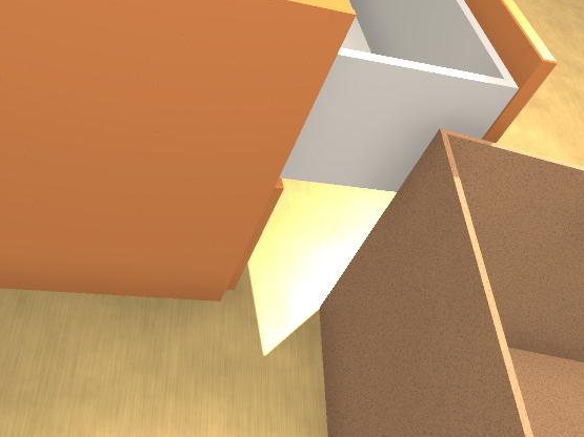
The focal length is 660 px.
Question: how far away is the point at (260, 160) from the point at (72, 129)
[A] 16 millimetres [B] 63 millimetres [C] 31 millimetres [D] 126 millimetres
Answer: D

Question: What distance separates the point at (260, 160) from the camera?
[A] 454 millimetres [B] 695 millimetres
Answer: A

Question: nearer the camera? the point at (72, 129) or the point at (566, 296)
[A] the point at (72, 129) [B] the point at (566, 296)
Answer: A

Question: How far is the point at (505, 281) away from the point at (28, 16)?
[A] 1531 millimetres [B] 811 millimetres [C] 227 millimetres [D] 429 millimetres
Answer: D

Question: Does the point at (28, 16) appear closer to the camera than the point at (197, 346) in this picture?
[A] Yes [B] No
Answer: A

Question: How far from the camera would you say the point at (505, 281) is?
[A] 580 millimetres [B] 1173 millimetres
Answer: A

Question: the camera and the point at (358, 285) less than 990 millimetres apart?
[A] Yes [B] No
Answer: A

